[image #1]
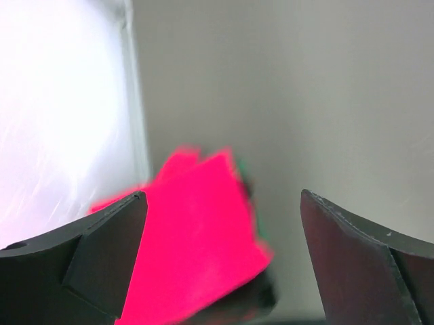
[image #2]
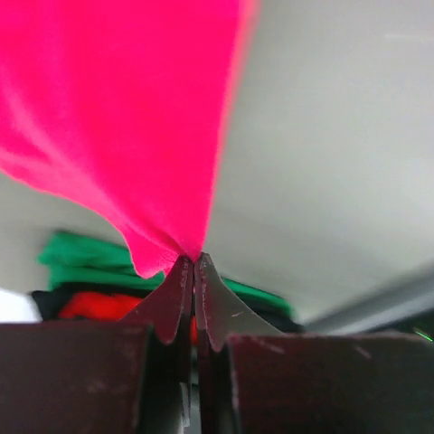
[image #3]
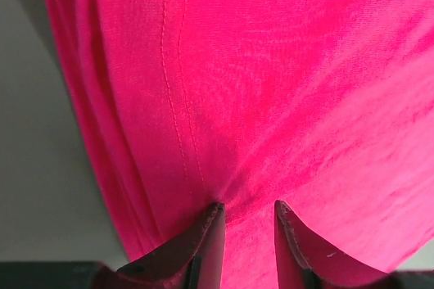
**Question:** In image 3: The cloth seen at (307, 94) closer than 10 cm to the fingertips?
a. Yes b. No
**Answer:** a

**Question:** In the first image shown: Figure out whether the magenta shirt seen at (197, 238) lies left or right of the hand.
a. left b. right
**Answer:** a

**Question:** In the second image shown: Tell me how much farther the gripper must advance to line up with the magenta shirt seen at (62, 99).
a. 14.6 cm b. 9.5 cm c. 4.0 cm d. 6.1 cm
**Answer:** d

